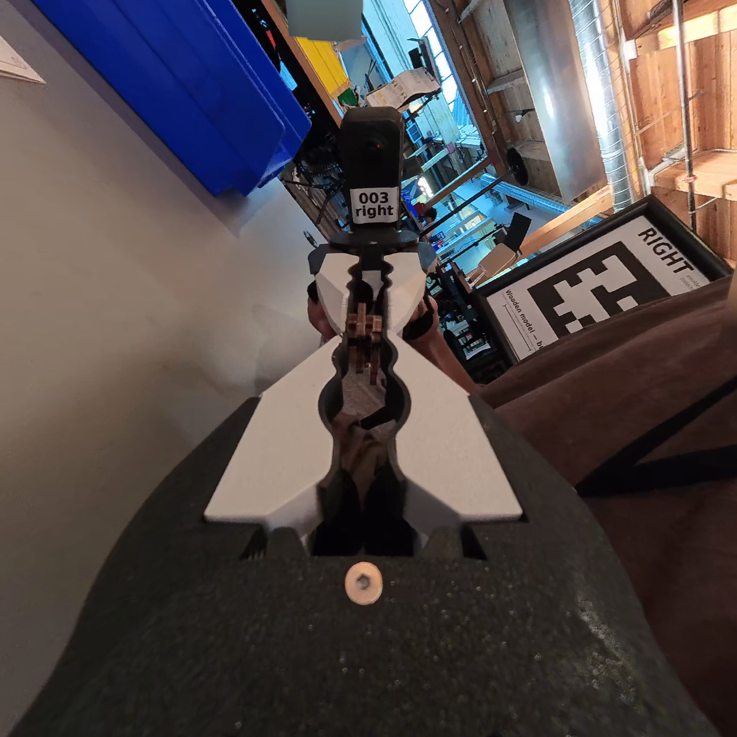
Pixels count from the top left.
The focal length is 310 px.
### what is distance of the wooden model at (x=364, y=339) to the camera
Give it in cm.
14cm.

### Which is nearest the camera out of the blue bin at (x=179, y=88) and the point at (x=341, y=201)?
The blue bin at (x=179, y=88).

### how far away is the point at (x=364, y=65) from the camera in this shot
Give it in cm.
445cm.

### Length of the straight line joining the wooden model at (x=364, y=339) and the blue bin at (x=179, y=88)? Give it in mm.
298mm.

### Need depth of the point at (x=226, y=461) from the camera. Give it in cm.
7cm.

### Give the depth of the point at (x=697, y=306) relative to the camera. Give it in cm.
28cm.

